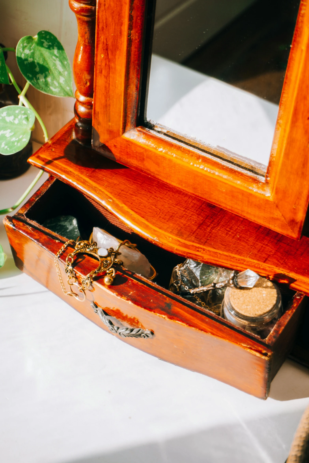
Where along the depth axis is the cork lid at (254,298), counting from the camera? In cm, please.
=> 50.4 cm.
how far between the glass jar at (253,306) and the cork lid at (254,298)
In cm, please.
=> Looks like 0.6 cm.
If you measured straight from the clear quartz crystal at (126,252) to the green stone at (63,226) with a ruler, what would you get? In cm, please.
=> It comes to 7.5 cm.
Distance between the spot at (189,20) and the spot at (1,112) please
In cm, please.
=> Best guess: 19.0 cm.
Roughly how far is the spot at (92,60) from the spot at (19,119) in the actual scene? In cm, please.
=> Just about 8.7 cm.
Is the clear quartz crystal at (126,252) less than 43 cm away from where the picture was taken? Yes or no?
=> No.
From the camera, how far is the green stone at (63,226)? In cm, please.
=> That's 59.6 cm.
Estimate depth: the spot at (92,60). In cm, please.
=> About 52.2 cm.
